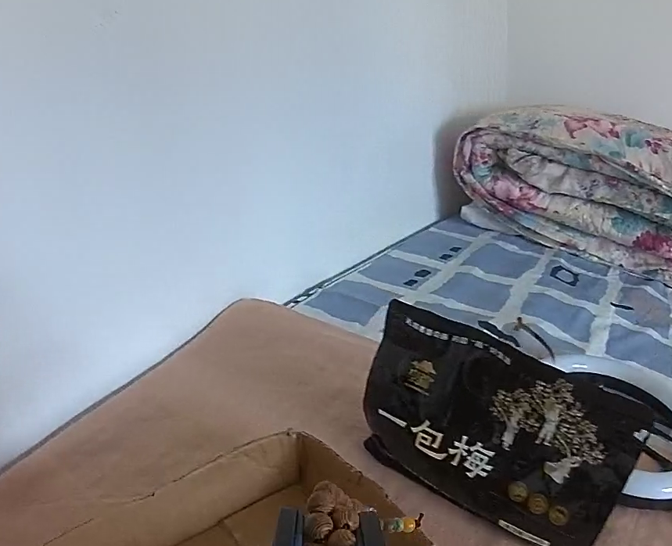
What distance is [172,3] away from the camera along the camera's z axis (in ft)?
1.560

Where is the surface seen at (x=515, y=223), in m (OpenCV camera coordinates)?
(0.405, -0.129, 1.053)

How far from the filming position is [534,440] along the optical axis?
1.067ft

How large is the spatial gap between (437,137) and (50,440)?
983mm

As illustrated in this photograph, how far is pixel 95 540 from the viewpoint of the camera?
0.280m

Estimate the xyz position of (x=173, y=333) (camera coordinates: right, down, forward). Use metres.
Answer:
(-0.209, 0.072, 0.594)

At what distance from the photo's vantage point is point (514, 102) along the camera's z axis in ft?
4.574

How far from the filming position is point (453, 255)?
957 millimetres

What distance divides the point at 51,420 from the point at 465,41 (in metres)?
1.181

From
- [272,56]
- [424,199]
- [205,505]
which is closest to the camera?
[205,505]

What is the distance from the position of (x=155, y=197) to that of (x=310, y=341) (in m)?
0.261

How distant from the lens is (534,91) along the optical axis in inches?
52.84

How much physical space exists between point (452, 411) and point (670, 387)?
0.366 meters

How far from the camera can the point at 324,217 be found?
80.5 cm

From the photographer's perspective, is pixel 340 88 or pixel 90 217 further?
pixel 340 88

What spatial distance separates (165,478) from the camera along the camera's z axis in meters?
0.395

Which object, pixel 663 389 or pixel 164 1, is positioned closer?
pixel 164 1

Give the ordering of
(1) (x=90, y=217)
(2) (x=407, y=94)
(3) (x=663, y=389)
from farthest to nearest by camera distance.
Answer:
1. (2) (x=407, y=94)
2. (3) (x=663, y=389)
3. (1) (x=90, y=217)

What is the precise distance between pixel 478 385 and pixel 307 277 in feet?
1.586

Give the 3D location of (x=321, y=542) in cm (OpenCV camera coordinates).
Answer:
(-0.3, 6.6, 10.6)

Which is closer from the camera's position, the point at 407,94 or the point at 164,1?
the point at 164,1

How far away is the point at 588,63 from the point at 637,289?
2.561 feet

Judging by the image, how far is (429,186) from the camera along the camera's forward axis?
3.642ft
